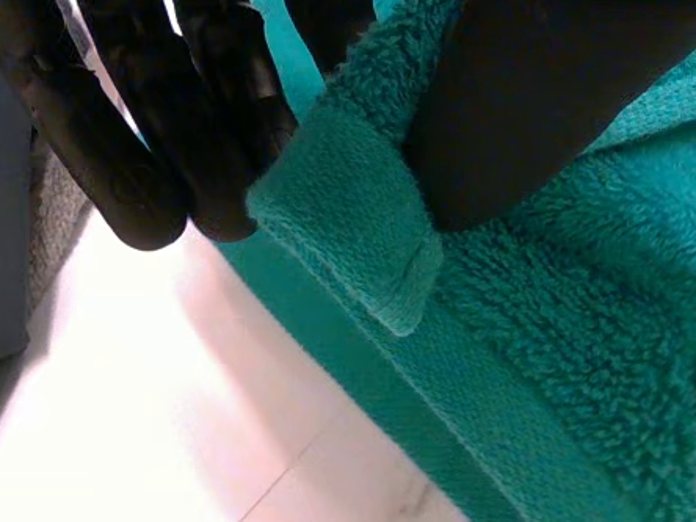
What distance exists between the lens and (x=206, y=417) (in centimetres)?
18.9

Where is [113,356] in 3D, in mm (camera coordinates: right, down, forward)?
(-83, 34, 211)

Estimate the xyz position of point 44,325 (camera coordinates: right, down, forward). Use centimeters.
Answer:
(-11.7, 2.5, 22.8)

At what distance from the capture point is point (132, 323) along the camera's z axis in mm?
216

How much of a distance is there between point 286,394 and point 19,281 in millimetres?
117

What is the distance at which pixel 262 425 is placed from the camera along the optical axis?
0.181m

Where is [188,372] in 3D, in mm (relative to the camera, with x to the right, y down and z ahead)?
(-52, 37, 199)

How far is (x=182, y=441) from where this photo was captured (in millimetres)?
189

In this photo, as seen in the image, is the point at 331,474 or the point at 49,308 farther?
the point at 49,308

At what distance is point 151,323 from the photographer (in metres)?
0.213

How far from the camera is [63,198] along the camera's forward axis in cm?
24.5

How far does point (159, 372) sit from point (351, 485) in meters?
0.079

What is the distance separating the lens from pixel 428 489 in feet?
0.506

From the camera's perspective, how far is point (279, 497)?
0.553ft

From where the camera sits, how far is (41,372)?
0.218 m

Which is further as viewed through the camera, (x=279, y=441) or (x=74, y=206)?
(x=74, y=206)

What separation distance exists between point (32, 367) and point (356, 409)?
12.9cm

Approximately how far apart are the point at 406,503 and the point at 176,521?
0.071 metres

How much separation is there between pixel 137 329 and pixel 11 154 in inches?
3.72

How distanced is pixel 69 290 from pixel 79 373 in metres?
0.038
